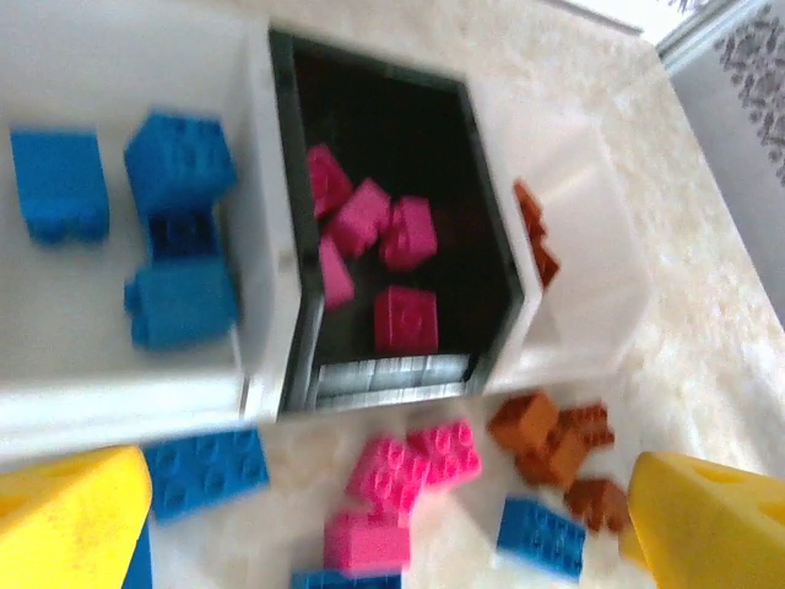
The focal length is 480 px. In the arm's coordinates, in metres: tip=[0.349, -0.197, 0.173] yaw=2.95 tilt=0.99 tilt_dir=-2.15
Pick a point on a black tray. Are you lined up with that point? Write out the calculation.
Black tray: at (368, 123)
Where the gripper would land if lowered vertically: (223, 498)
Error right in the image ~ 0.051 m
Error up in the image ~ 0.214 m
Image right, in the arm's axes = (cos(yaw), sin(yaw)) = (cos(2.95), sin(2.95)) = (-0.982, 0.190)
Image up, in the arm's axes = (-sin(yaw), cos(yaw)) = (-0.190, -0.982)
Move = error right * image right + error up * image up = 0.051 * (-0.982, 0.190) + 0.214 * (-0.190, -0.982) = (-0.091, -0.200) m
New position = tip + move = (0.349, -0.197) + (-0.091, -0.200) = (0.258, -0.397) m
Distance to move = sqrt((-0.091)**2 + (-0.200)**2) = 0.220 m
Lined up (within 0.02 m)? 0.220 >= 0.02, so no
